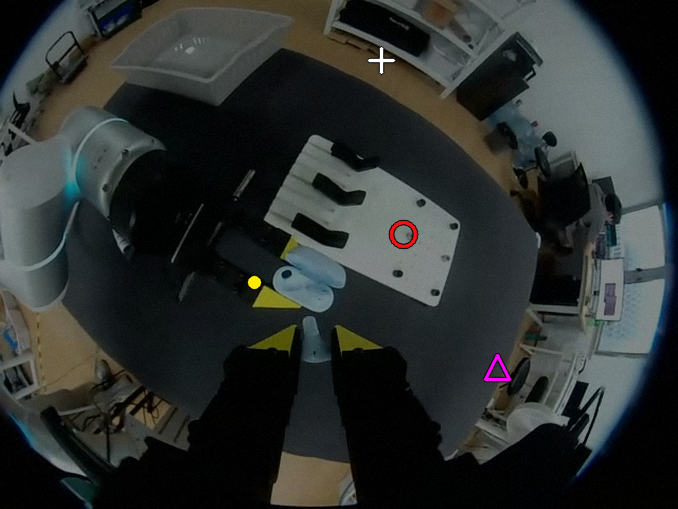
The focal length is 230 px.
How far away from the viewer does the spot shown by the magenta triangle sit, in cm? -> 36.8 cm
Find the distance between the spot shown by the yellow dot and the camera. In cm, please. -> 17.0 cm
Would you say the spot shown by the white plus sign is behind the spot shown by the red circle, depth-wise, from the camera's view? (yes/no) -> yes
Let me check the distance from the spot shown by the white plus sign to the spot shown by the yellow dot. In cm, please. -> 199.3 cm
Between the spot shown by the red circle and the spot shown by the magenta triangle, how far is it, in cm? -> 44.0 cm
